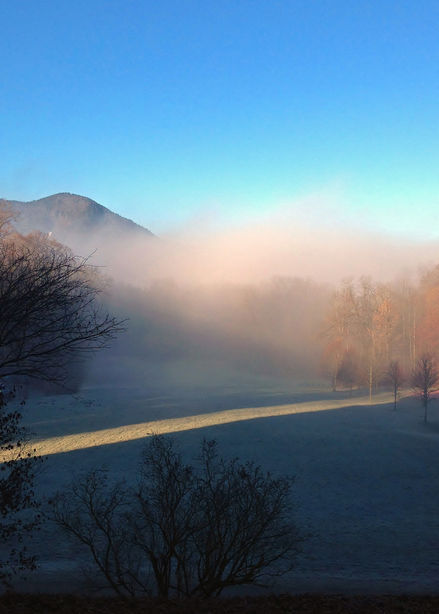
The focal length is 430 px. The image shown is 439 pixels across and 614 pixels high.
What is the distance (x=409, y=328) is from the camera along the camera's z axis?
6391 cm

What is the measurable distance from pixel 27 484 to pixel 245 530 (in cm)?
1379

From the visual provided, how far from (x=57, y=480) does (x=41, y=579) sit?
8122 millimetres

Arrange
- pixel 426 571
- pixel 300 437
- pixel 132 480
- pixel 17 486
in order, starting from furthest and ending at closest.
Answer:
pixel 300 437 > pixel 132 480 > pixel 426 571 > pixel 17 486

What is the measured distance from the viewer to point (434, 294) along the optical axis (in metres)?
62.2

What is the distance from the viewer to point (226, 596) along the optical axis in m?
13.5

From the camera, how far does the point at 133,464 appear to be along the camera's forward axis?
24.5m

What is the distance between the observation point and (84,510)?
18750 mm

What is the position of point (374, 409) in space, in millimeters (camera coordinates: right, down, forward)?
(15491, 10204, 42938)

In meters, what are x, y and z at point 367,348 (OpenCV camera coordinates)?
(20.83, 5.90, 60.62)

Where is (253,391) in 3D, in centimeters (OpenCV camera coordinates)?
(407, 1017, 5172)

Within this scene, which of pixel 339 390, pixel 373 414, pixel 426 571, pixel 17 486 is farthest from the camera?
pixel 339 390

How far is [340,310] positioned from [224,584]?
53.3 meters

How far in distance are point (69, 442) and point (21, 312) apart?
75.8 feet

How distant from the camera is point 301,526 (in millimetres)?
18875

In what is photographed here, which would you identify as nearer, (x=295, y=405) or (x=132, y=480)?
(x=132, y=480)

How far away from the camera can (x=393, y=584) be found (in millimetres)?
14570

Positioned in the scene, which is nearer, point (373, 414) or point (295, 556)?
point (295, 556)

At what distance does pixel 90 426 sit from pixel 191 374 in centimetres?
4006

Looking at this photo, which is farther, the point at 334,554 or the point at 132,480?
the point at 132,480

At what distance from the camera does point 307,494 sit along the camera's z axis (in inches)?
870

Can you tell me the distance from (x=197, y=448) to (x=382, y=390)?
37.7m

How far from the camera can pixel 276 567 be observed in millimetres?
15312
